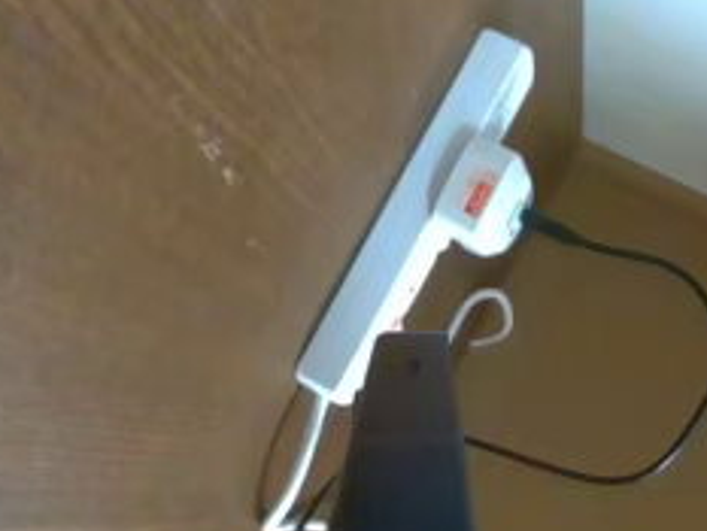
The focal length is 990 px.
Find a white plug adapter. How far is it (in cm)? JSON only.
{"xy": [459, 195], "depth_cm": 47.4}
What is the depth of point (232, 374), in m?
0.42
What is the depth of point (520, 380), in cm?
93.4
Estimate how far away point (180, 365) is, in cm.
36.4
